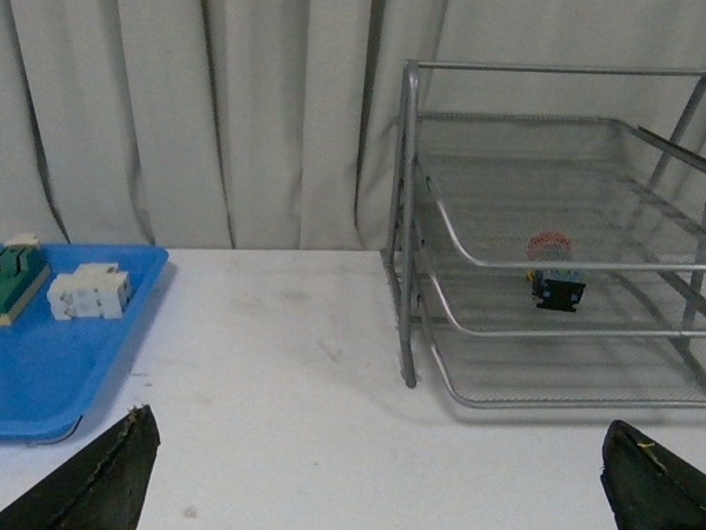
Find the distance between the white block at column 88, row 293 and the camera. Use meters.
Maybe 0.569 meters.
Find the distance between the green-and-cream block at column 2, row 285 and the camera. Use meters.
Maybe 0.584 meters.
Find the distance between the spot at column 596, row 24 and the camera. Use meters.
Maybe 0.616 meters.
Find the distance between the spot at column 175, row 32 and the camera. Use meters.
Maybe 0.588 meters.
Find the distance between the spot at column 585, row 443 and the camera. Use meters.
Maybe 0.454 meters.
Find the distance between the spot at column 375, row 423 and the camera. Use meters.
Maybe 0.461 meters.
